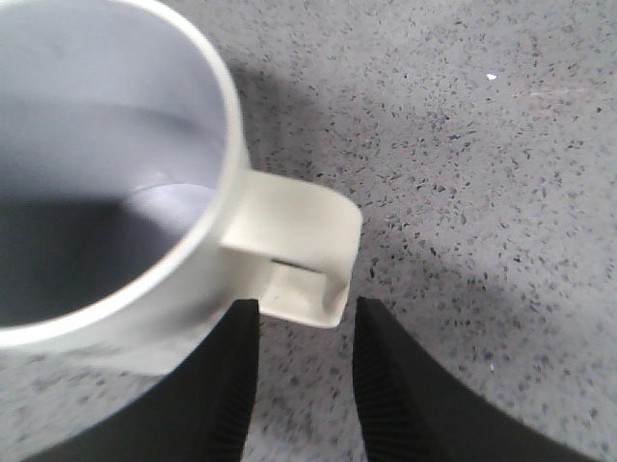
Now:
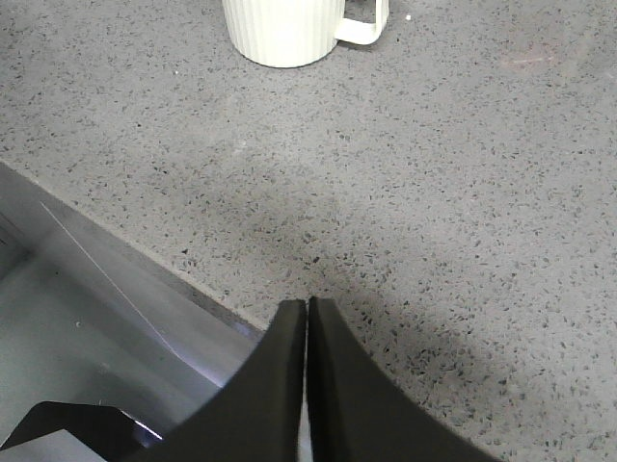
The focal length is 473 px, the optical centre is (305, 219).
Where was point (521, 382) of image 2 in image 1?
out of view
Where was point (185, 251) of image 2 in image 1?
out of view
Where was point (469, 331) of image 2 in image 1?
out of view
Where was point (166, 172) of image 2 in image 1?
out of view
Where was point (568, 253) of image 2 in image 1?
out of view
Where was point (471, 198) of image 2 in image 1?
out of view
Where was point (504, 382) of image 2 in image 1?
out of view
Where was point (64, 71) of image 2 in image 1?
out of view
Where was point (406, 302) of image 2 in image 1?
out of view
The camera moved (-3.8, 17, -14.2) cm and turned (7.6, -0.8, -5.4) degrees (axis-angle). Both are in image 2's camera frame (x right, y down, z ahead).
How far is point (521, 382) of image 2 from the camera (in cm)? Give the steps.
In image 1: out of view, so can't triangulate
Depth ≈ 20.6 cm
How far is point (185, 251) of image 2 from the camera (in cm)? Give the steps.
In image 1: out of view, so can't triangulate
Depth ≈ 24.0 cm
